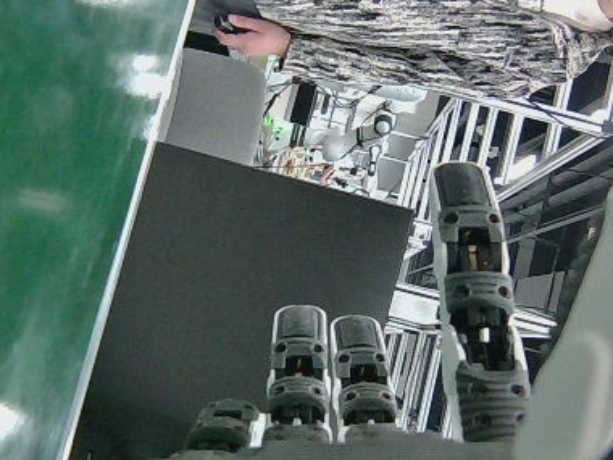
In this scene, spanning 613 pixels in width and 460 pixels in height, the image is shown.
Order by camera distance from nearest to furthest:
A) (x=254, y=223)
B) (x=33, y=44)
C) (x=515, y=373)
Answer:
(x=33, y=44) < (x=515, y=373) < (x=254, y=223)

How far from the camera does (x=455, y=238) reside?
19.0cm

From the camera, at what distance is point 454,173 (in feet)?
0.658

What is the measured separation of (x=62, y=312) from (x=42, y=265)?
0.120ft

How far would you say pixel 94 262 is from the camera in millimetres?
230

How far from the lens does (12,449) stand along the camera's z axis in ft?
0.620

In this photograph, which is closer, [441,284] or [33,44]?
[33,44]

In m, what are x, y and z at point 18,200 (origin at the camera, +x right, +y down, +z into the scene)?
(-0.054, -0.005, 0.142)

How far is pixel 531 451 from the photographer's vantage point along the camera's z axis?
0.237 feet

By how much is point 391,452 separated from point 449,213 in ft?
0.364

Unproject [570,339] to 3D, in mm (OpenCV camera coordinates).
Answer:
(25, 10, 71)

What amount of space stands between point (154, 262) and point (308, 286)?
0.115 m

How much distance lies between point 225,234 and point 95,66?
38.3 centimetres

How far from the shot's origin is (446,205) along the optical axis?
19.7 centimetres

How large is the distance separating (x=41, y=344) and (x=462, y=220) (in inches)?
4.43

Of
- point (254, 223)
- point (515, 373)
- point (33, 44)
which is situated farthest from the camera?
point (254, 223)

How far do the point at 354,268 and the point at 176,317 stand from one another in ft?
0.444

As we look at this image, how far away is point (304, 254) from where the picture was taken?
550 mm

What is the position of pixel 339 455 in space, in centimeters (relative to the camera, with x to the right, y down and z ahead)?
(0.4, 2.8, 9.2)

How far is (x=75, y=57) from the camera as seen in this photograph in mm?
152

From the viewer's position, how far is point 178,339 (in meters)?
0.550

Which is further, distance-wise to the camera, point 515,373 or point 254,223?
point 254,223

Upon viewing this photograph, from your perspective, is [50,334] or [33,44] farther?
[50,334]
